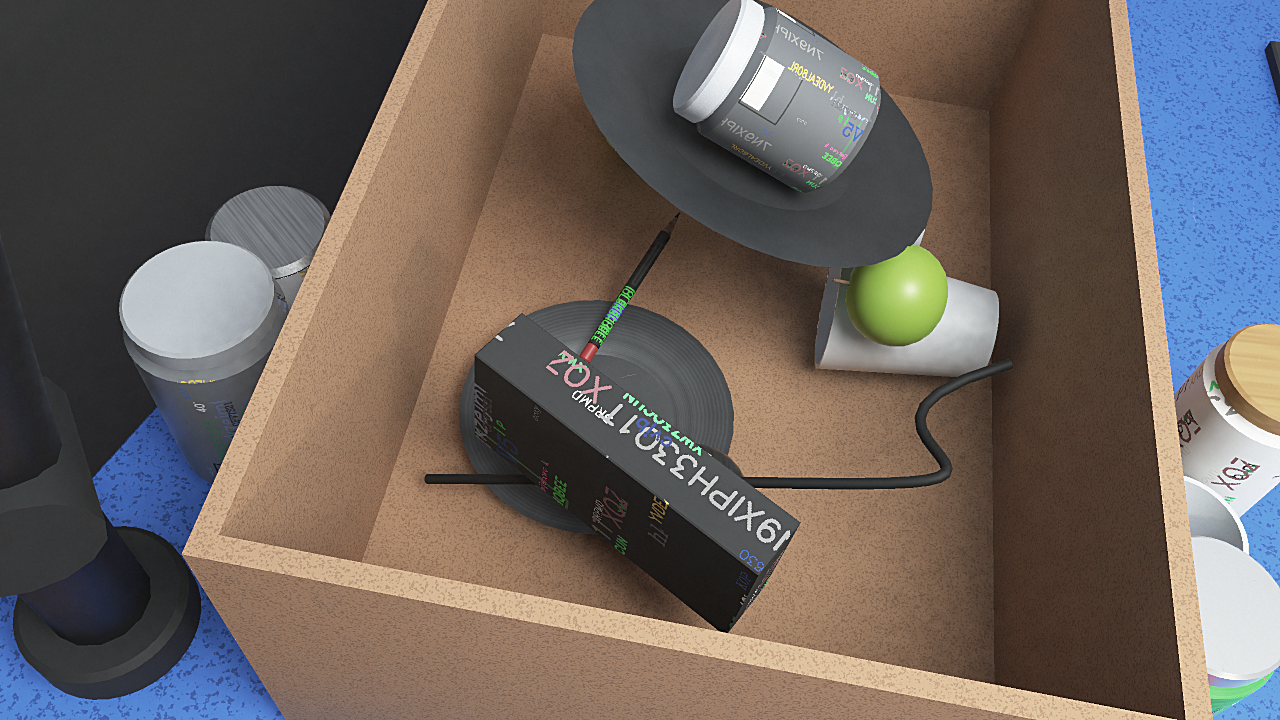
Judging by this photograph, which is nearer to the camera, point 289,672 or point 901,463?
point 289,672

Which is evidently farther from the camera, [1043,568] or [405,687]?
[1043,568]

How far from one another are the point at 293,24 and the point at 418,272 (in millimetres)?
439

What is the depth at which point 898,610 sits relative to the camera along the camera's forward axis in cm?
67.5

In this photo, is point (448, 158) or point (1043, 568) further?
point (448, 158)

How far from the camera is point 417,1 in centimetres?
117.5

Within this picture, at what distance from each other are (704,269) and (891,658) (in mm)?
304

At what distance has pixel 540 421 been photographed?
1.865ft

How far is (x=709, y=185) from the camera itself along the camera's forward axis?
63.4 centimetres

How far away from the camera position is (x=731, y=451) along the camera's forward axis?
2.393ft

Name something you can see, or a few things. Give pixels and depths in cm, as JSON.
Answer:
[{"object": "jar", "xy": [202, 340], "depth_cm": 58.0}, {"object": "pen", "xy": [628, 291], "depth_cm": 76.4}]

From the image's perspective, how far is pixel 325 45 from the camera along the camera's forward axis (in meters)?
1.06

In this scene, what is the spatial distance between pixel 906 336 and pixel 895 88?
0.35 meters

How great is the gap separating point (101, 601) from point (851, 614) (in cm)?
41.4

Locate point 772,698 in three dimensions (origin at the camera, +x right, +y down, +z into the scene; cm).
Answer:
(5.3, 13.6, 45.2)

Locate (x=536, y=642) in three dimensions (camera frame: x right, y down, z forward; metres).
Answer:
(-0.041, 0.112, 0.446)

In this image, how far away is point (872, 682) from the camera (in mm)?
425

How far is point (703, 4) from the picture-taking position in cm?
73.6
